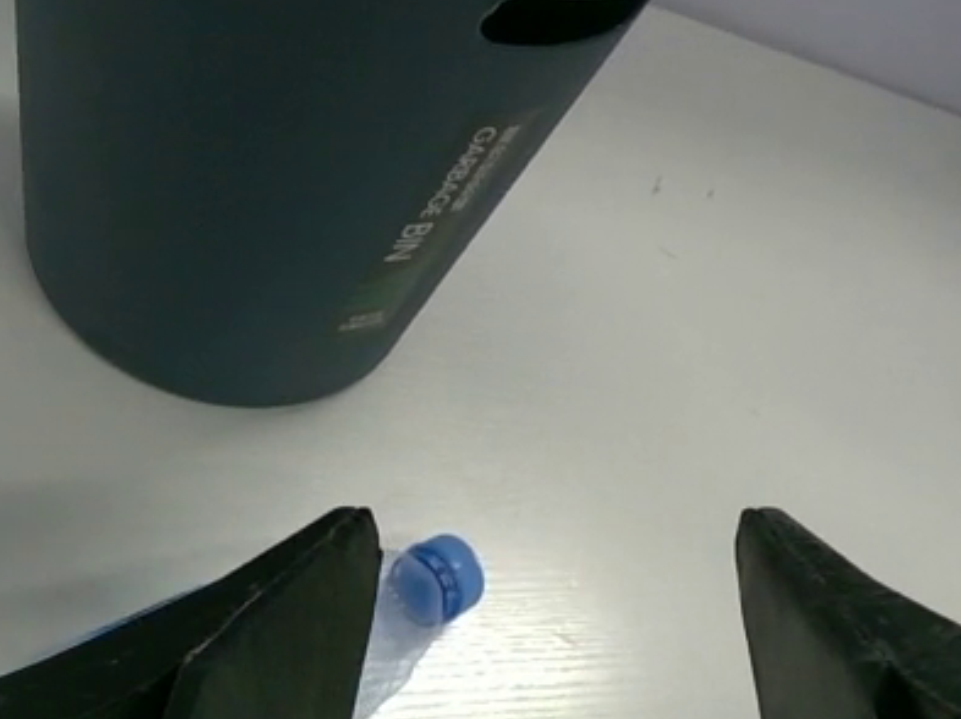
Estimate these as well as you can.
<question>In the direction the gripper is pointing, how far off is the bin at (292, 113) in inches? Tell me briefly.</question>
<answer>About 5.2 in along the axis.</answer>
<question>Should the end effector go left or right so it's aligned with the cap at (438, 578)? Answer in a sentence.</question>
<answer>That's left.</answer>
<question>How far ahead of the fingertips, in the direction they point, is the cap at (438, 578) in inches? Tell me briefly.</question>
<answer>Approx. 3.7 in.</answer>
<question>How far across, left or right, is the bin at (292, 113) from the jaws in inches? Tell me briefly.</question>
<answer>Best guess: 2.8 in left.</answer>
